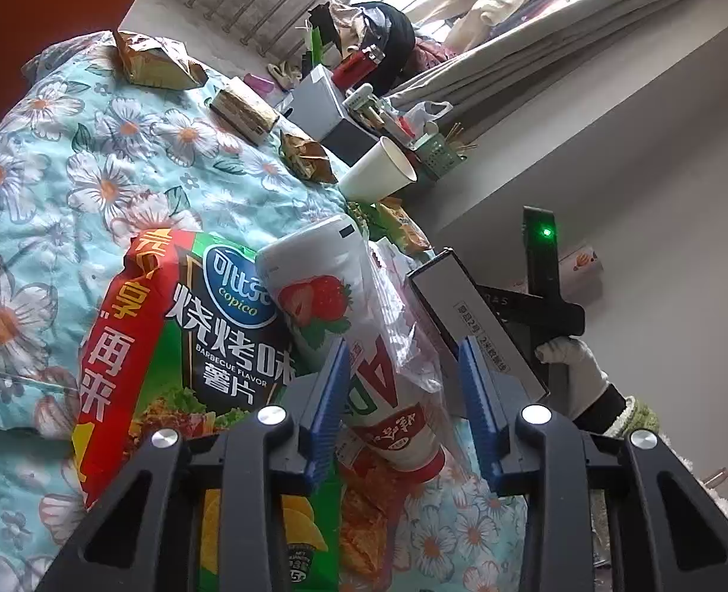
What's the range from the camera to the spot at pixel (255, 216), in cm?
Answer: 30.4 centimetres
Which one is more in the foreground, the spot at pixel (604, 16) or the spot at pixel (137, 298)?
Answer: the spot at pixel (137, 298)
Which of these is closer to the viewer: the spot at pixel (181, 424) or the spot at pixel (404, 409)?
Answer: the spot at pixel (181, 424)
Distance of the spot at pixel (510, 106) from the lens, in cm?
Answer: 135.9 centimetres
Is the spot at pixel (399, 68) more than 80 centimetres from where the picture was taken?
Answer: yes
